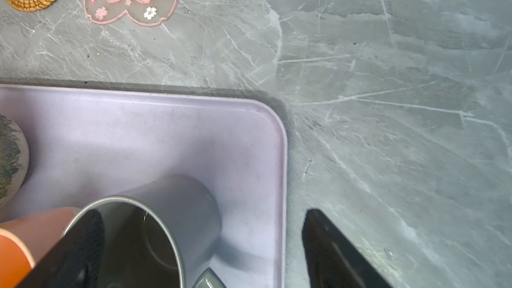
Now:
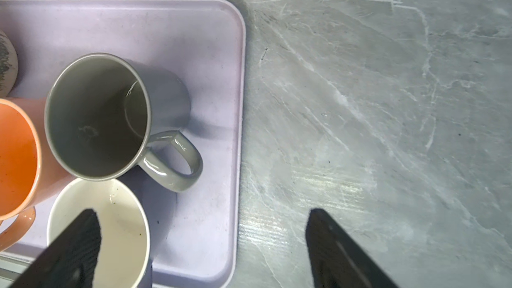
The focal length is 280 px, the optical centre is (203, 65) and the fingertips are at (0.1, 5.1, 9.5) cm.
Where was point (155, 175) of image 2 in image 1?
out of view
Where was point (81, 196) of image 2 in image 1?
out of view
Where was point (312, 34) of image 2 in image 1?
[366, 146]
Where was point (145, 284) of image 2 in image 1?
out of view
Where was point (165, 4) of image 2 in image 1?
[194, 102]
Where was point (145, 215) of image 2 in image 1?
out of view
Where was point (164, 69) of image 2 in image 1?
[190, 179]
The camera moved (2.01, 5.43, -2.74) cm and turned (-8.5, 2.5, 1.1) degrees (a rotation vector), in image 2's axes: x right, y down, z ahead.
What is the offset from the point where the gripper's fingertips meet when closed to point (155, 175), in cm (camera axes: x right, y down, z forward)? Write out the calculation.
In image 1: out of view, so can't triangulate
Depth ~ 18.9 cm
Right of the camera ~ -3.2 cm
Down from the camera ~ 6.9 cm
Offset = (right, down, depth) - fingertips = (-3.2, 6.9, 18.9) - (0.1, 5.1, 9.5) = (-3.3, 1.8, 9.4) cm
Would closing now pinch that exact spot? no
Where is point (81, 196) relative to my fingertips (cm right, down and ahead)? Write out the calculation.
In image 1: out of view, so can't triangulate
Depth ~ 24.1 cm
Right of the camera ~ -10.5 cm
Down from the camera ~ 10.5 cm
Offset = (right, down, depth) - fingertips = (-10.5, 10.5, 24.1) - (0.1, 5.1, 9.5) = (-10.6, 5.4, 14.6) cm
Would closing now pinch that exact spot? no
